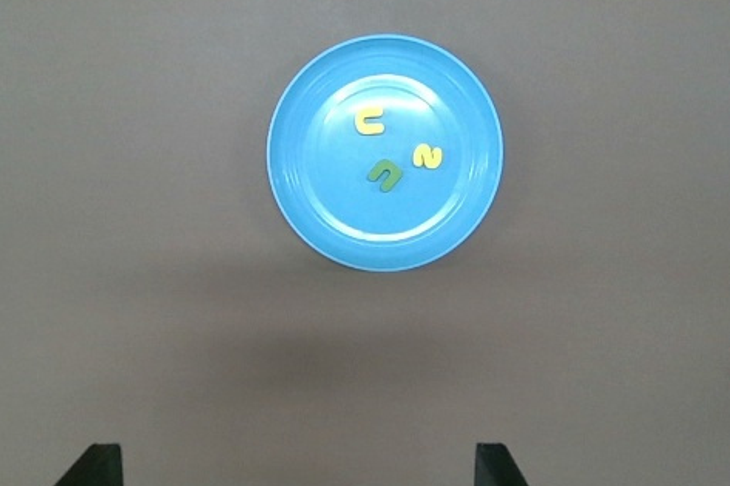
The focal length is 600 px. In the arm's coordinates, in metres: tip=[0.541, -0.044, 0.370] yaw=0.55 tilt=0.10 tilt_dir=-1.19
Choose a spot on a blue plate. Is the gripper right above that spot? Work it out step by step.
Blue plate: at (386, 150)
Spot straight below the gripper: (333, 224)
Error right in the picture ≈ 0.047 m
Error up in the picture ≈ 0.063 m
Picture right, in the arm's axes = (cos(yaw), sin(yaw)) = (cos(0.55), sin(0.55)) = (0.853, 0.523)
Picture up, in the arm's axes = (-sin(yaw), cos(yaw)) = (-0.523, 0.853)
Move = error right · picture right + error up · picture up = 0.047 · (0.853, 0.523) + 0.063 · (-0.523, 0.853) = (0.007, 0.078) m
Target = tip + move = (0.541, -0.044) + (0.007, 0.078) = (0.548, 0.034) m
Distance to move = √(0.007² + 0.078²) = 0.078 m
Lined up (within 0.02 m)? 0.078 ≥ 0.02, so no
